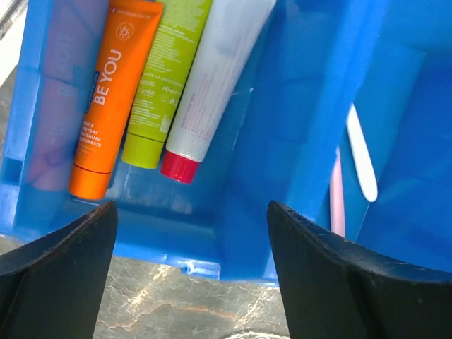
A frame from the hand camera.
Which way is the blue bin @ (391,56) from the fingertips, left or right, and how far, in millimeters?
Right by 181 mm
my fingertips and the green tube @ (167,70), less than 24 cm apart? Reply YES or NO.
YES
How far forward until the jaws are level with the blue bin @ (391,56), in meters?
0.173 m
